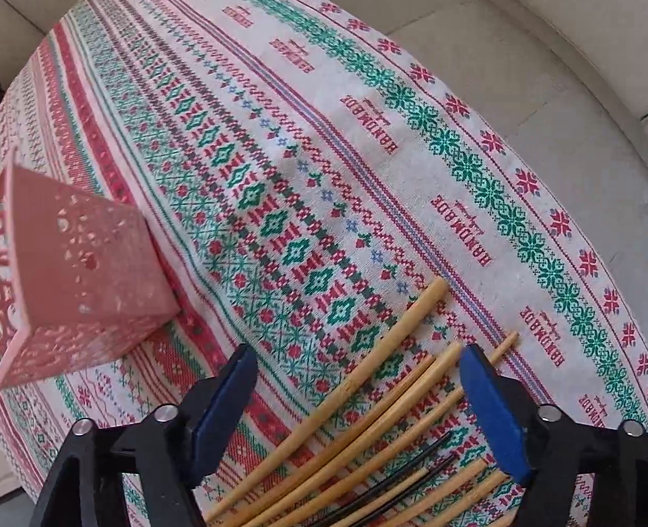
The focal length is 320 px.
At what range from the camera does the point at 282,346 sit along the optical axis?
0.494 feet

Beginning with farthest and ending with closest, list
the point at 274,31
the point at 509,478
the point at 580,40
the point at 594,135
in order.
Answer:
the point at 594,135
the point at 580,40
the point at 274,31
the point at 509,478

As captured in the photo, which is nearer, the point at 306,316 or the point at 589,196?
the point at 306,316

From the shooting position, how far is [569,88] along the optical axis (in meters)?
0.43

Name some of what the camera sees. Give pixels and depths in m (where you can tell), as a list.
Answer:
- chopsticks (352, 448): 0.138 m
- pink basket (65, 286)
- desk (464, 146): 0.142 m

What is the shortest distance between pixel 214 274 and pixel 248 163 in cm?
5.9

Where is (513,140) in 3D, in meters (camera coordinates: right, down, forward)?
(0.311, -0.210, 0.438)

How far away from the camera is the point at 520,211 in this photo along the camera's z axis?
136 millimetres

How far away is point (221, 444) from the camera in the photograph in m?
0.08

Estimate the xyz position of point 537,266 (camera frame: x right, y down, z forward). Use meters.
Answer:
(0.105, 0.001, 0.133)

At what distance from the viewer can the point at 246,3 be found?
6.82 inches

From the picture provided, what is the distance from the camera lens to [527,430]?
0.06m

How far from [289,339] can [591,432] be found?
0.13m

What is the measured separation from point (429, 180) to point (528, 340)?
0.09 m

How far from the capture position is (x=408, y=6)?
480 mm

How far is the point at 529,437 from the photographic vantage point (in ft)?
0.19

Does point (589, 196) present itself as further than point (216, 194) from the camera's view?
Yes

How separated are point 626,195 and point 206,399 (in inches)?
27.99
